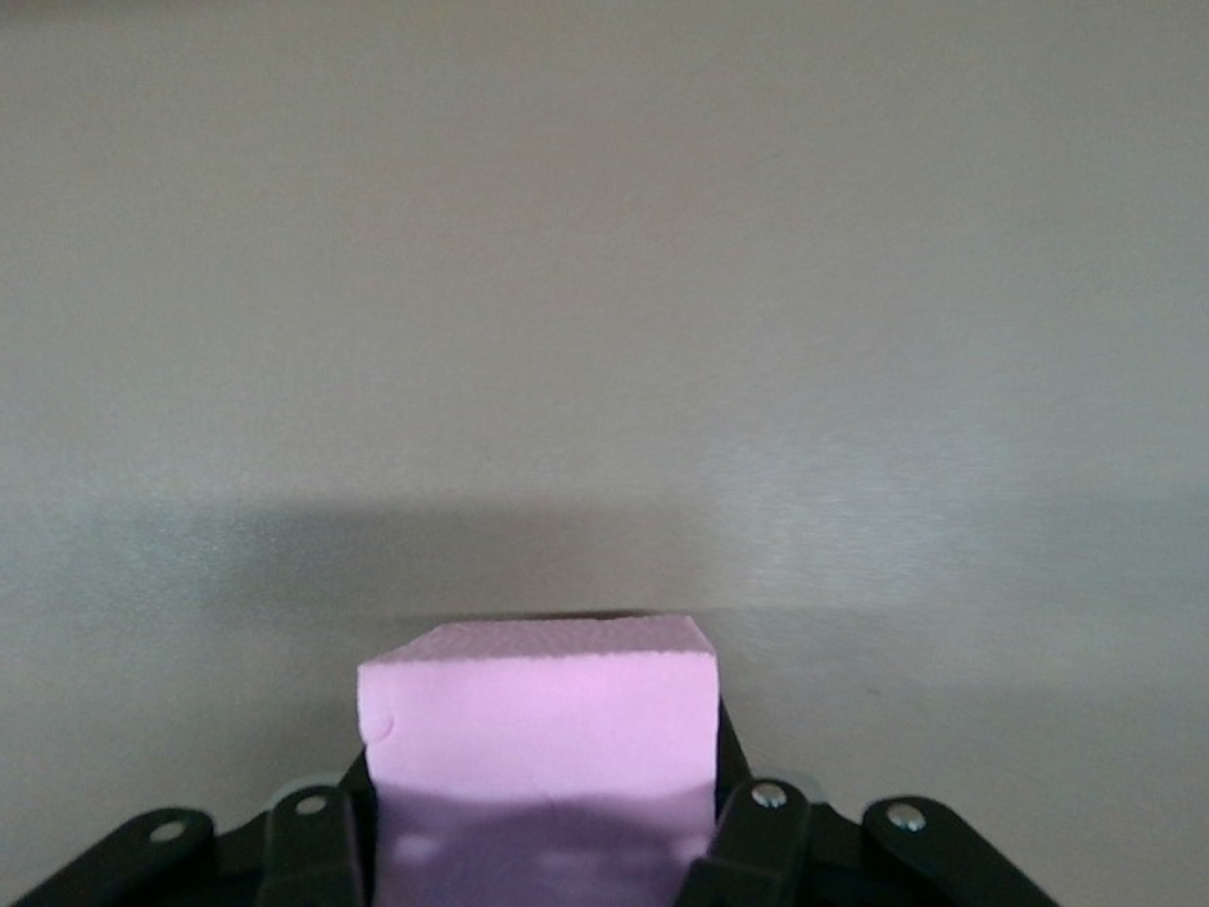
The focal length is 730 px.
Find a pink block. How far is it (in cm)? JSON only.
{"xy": [539, 751], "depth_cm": 12.7}
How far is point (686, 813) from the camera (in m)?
0.126
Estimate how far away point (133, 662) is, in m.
0.205
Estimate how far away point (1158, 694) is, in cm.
19.9
